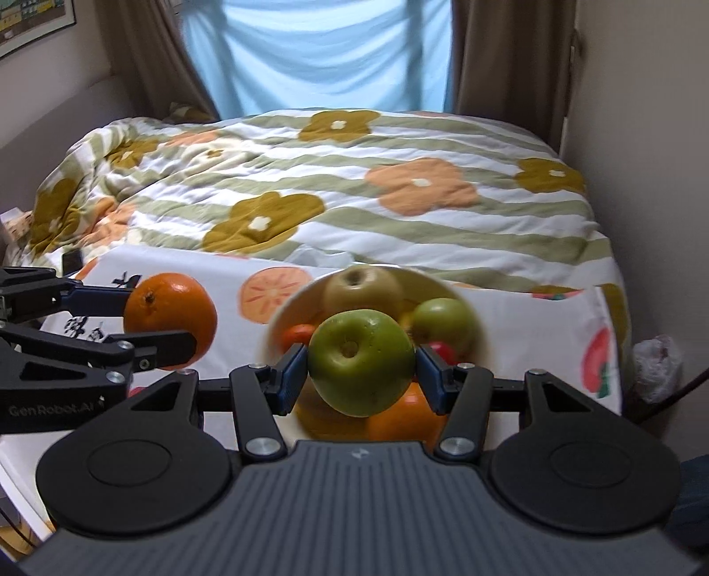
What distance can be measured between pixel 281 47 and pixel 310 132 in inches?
24.55

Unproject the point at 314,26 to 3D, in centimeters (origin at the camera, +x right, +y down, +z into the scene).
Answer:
(-19.9, -112.4, 117.9)

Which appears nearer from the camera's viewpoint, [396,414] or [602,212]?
[396,414]

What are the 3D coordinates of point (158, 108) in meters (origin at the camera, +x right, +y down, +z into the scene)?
(-1.114, -0.924, 1.421)

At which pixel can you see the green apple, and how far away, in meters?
[361,361], 0.124 meters

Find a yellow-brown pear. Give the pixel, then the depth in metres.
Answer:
[361, 286], 0.271 metres

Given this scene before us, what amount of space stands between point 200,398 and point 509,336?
29.2 cm

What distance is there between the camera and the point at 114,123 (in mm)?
1010

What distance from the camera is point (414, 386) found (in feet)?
0.73

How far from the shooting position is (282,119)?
116.9cm

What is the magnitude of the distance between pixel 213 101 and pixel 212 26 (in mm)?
436

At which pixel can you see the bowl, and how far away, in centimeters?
(277, 321), 28.9 centimeters

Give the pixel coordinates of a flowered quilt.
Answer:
[354,199]

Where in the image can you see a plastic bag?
(656, 367)

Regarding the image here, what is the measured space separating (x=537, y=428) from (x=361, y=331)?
81mm

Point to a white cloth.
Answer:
(523, 319)

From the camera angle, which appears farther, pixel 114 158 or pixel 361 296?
pixel 114 158

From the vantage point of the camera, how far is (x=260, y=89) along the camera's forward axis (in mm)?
1426

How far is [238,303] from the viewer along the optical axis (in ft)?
1.14

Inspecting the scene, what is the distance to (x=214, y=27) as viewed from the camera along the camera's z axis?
1.18 m

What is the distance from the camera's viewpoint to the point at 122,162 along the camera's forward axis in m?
0.99

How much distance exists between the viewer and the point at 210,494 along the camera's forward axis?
41 mm

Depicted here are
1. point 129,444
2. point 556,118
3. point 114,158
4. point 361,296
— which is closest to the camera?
point 129,444
